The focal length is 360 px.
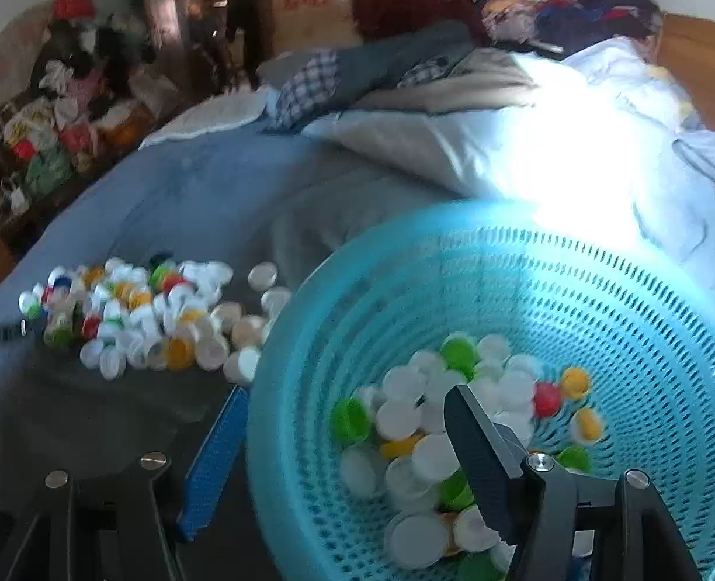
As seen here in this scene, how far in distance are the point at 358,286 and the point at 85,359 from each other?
296 mm

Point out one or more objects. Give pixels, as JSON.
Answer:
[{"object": "teal mesh basket", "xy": [642, 301]}]

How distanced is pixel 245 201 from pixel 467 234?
1.270 feet

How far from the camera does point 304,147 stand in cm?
71.9

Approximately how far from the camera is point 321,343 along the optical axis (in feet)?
0.73

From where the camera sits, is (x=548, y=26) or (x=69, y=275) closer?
(x=69, y=275)

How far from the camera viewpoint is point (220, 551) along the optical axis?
18.1 centimetres

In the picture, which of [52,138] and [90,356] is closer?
[90,356]

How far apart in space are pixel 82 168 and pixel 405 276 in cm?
163.3

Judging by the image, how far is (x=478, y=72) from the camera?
72.5 cm

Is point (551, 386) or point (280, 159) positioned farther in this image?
point (280, 159)

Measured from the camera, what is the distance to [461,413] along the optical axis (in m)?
0.10

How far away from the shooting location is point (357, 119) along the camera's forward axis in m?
0.71

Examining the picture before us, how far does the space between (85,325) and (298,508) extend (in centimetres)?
33.9

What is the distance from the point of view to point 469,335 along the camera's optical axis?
31.1cm

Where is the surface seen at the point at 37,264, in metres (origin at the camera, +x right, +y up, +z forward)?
(-0.590, 0.052, 0.469)

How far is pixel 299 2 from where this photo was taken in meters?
1.28

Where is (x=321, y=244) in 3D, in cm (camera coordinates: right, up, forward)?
(-4.4, 5.7, 44.5)
